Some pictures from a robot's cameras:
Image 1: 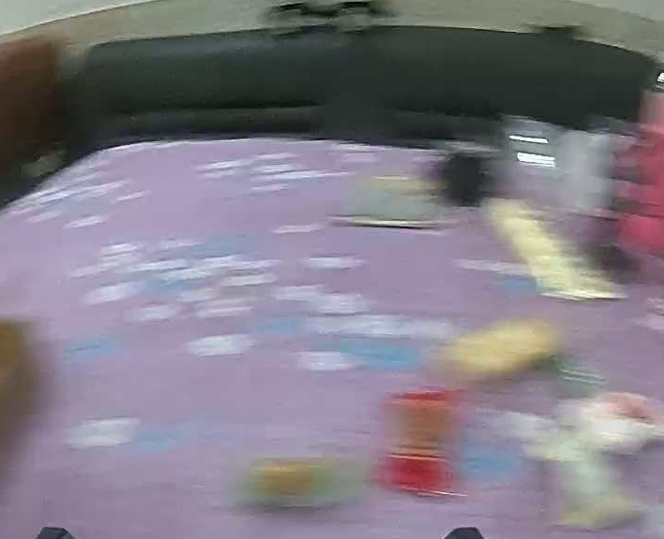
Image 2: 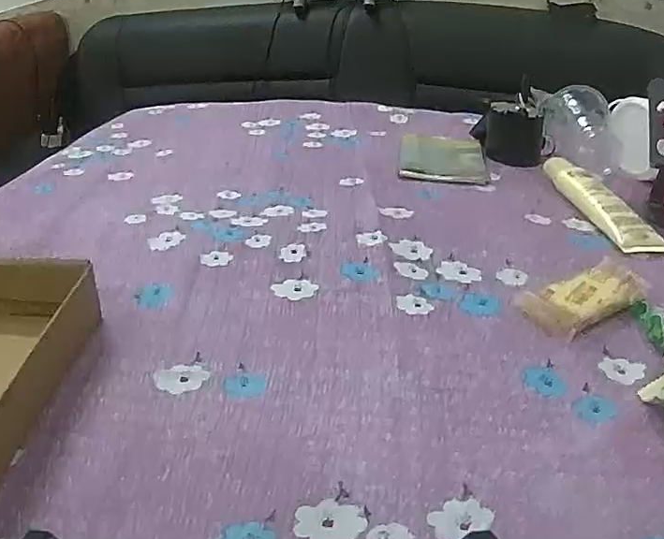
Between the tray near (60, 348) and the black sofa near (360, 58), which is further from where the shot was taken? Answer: black sofa
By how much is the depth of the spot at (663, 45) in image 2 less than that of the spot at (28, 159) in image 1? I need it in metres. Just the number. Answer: 0.217
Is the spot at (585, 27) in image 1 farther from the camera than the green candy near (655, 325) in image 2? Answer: yes
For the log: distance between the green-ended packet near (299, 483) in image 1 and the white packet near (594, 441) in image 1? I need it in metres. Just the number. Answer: 0.145
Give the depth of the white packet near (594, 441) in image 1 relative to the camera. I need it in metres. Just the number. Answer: 0.251
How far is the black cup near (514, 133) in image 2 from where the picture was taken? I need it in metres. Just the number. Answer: 0.527
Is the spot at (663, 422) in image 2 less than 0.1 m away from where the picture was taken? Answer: no
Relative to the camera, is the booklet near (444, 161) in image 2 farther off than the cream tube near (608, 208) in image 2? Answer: yes
